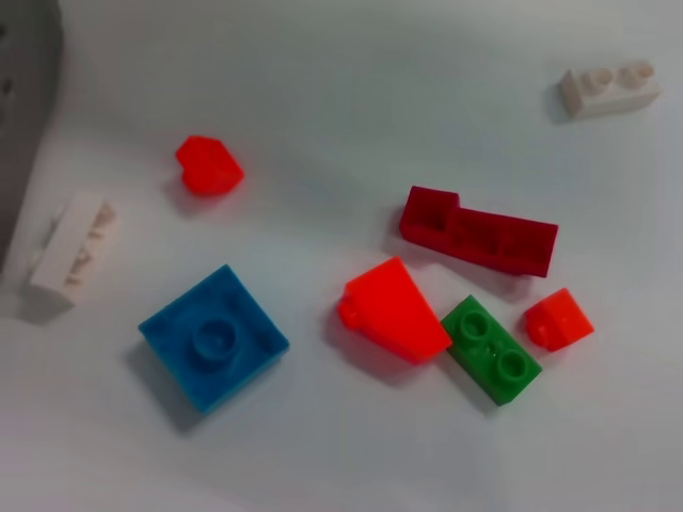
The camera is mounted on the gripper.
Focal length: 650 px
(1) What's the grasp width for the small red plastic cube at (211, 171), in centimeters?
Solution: Around 1.8 centimeters, I'd say.
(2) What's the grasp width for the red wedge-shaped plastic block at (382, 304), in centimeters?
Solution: Around 2.0 centimeters, I'd say.
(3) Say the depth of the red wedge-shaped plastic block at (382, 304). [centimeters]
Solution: The red wedge-shaped plastic block at (382, 304) sits about 19.6 centimeters away.
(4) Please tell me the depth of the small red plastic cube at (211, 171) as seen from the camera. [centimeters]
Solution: Estimated at 20.4 centimeters.
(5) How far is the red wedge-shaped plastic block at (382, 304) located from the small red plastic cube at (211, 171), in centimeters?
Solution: Just about 6.8 centimeters.
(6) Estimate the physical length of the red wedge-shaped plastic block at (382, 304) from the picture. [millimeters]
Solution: Looks like 31 millimeters.
